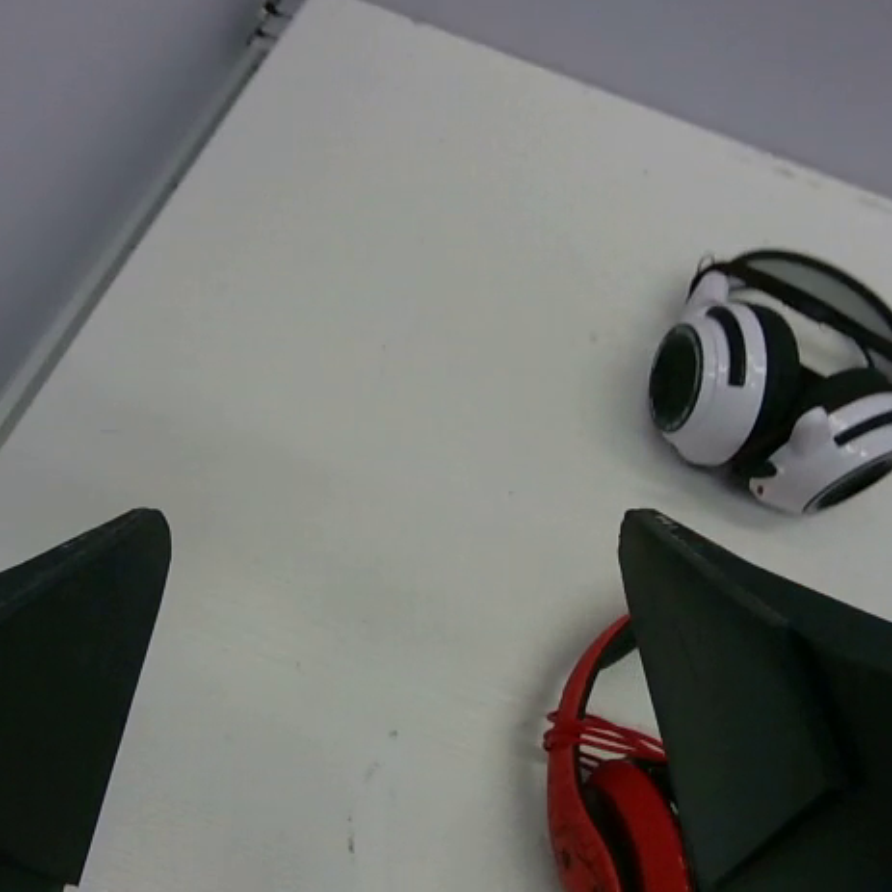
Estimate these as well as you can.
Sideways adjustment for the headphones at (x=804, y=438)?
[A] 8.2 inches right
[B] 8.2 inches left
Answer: A
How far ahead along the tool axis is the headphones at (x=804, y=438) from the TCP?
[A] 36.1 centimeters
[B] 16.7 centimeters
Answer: B
